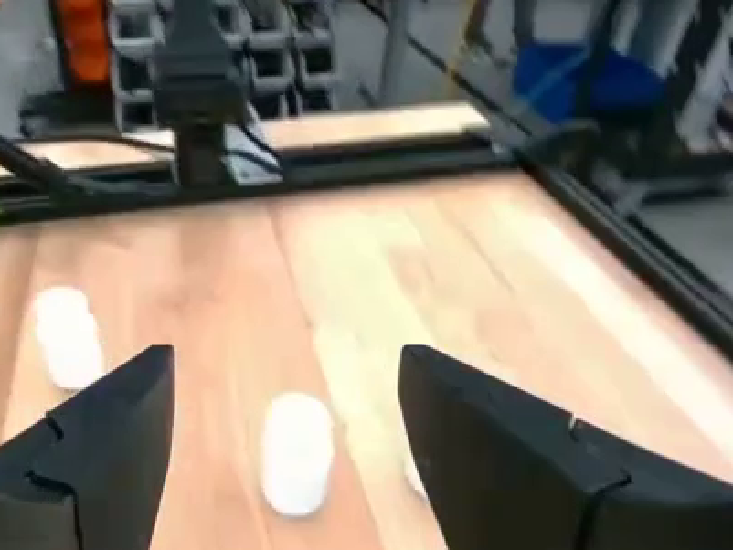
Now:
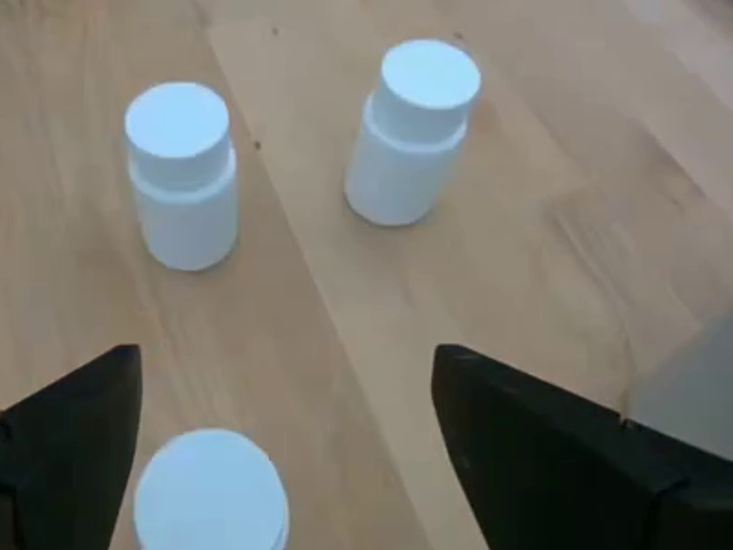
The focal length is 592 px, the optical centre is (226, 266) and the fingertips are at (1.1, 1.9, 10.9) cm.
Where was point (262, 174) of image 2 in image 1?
[346, 448]
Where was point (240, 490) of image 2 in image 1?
out of view
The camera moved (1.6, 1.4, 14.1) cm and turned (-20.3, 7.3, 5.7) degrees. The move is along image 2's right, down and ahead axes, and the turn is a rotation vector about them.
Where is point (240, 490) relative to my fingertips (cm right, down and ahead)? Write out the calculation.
Match in image 1: out of view, so can't triangulate
Depth by eye: about 13.7 cm
Right of the camera = (x - centre x) * depth / focal length = (240 - 226) * 13.7 / 592 = 0.3 cm
Down from the camera = (y - centre y) * depth / focal length = (490 - 266) * 13.7 / 592 = 5.2 cm
From the fingertips = (right, down, depth) - fingertips = (0.3, 5.2, 13.7) - (1.1, 1.9, 10.9) = (-0.8, 3.3, 2.8) cm
Would the fingertips close on that exact spot? no
